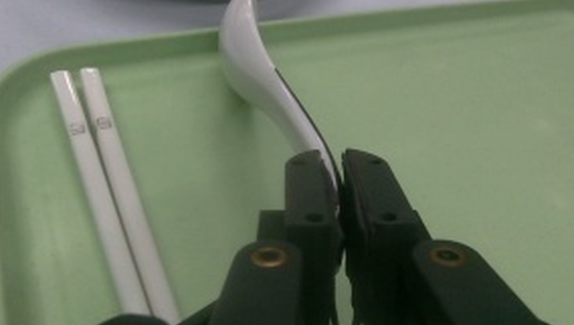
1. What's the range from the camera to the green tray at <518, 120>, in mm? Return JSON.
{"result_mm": 215}
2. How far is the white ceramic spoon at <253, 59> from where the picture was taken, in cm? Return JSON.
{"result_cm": 14.4}
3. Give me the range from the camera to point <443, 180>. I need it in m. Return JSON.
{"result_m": 0.179}
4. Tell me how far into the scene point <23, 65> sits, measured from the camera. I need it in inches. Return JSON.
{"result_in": 6.1}
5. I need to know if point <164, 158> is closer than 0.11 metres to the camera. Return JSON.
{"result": false}
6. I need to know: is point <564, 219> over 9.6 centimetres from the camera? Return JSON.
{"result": true}
